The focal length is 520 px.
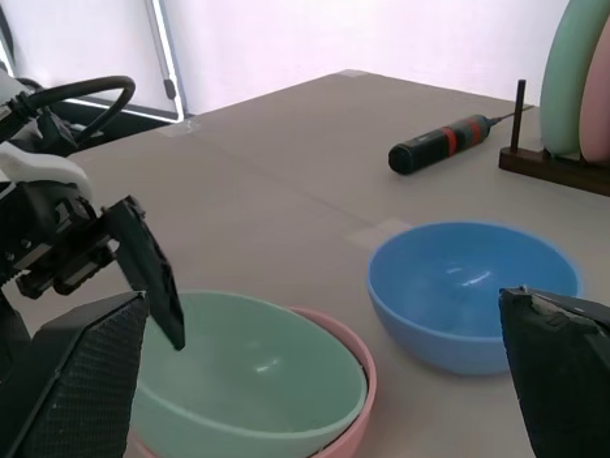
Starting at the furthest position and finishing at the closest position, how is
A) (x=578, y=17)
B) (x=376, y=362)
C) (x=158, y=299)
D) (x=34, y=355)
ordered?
(x=578, y=17)
(x=376, y=362)
(x=158, y=299)
(x=34, y=355)

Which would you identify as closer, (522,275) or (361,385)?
(361,385)

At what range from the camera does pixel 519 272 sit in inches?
14.85

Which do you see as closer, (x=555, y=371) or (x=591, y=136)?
(x=555, y=371)

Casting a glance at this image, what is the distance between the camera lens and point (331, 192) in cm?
55.8

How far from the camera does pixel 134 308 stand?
9.2 cm

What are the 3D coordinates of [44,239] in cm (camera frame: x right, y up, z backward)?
(-11.7, -0.5, -22.4)

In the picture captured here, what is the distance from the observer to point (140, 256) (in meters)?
0.24

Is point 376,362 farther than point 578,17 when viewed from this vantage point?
No

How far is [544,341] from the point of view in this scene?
0.08 m

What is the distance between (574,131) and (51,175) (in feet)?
1.51

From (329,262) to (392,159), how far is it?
0.19 meters

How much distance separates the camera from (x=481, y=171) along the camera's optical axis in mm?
571

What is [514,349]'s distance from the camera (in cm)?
9.4

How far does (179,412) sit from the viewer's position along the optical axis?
208 millimetres

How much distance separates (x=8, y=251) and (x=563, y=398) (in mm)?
227

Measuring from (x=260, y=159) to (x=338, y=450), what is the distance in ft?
1.52

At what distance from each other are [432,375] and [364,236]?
17.5 centimetres

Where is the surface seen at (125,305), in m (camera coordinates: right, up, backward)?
(-0.032, -0.014, -0.089)

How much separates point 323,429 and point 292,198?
0.35 m

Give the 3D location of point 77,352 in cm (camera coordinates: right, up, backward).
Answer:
(-3.1, -1.7, -6.8)

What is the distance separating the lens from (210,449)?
21.3cm

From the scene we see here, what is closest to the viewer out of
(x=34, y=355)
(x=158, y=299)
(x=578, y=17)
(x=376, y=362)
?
(x=34, y=355)
